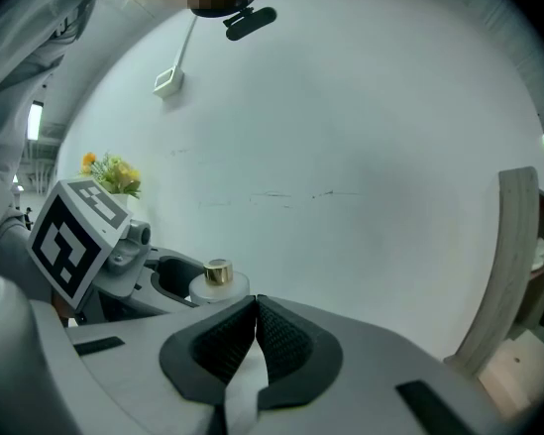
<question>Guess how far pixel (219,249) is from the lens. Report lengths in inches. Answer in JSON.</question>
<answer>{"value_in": 13.2}</answer>
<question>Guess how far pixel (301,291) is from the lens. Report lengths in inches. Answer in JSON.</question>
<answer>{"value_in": 11.9}</answer>
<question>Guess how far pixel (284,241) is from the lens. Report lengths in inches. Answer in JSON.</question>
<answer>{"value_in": 12.1}</answer>
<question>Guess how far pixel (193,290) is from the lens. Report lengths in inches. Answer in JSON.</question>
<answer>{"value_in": 4.8}</answer>
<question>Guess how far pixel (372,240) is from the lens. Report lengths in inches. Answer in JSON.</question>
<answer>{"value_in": 10.8}</answer>
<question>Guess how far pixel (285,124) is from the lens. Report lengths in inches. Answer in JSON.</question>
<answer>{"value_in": 11.4}</answer>
